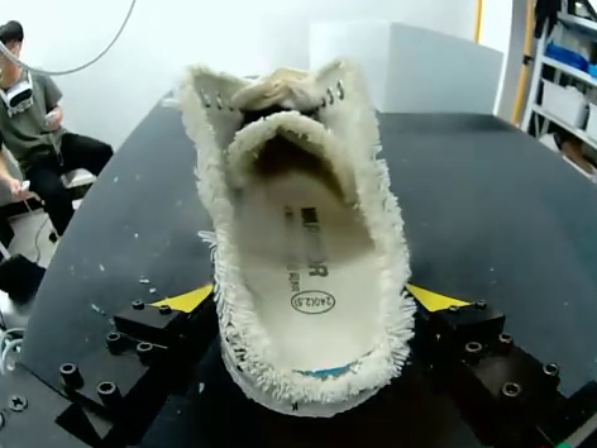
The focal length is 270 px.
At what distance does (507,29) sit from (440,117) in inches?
75.57

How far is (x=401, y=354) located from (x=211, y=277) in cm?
10.6

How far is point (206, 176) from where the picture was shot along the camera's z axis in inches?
3.83

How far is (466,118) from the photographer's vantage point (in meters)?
0.376

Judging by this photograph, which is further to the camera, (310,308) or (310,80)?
(310,80)

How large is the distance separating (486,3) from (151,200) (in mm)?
2152

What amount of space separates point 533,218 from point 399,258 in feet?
0.635

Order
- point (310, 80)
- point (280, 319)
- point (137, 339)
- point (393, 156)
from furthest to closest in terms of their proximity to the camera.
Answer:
1. point (393, 156)
2. point (310, 80)
3. point (280, 319)
4. point (137, 339)

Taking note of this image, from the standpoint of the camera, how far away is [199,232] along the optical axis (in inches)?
6.61

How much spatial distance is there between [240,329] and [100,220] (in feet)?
0.585

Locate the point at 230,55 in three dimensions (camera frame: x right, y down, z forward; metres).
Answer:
(-0.381, -0.897, 1.206)

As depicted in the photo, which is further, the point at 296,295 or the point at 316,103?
the point at 316,103

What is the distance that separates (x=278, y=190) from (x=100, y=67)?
164.8cm

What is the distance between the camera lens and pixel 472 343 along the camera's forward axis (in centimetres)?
6.1

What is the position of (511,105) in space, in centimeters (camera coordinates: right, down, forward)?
(167.2, -88.3, 145.0)

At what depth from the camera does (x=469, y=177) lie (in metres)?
0.222

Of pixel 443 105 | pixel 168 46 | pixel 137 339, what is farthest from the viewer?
pixel 168 46

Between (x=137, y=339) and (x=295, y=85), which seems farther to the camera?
(x=295, y=85)

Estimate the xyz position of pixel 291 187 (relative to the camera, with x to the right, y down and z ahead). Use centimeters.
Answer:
(-0.4, -1.9, 14.4)

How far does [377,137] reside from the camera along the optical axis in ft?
0.321

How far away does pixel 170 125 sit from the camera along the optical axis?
13.21 inches

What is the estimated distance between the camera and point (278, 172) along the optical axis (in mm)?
147

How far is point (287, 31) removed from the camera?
117.6cm
